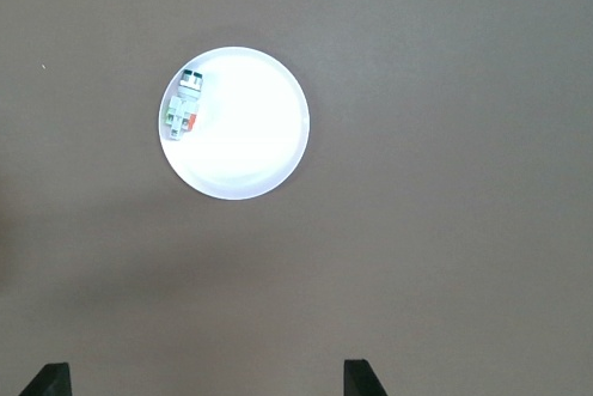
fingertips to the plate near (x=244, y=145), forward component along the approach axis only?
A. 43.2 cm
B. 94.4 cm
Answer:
A.
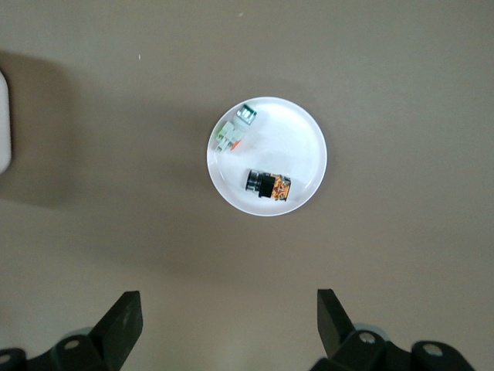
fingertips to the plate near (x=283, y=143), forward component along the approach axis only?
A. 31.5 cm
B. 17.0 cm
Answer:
A.
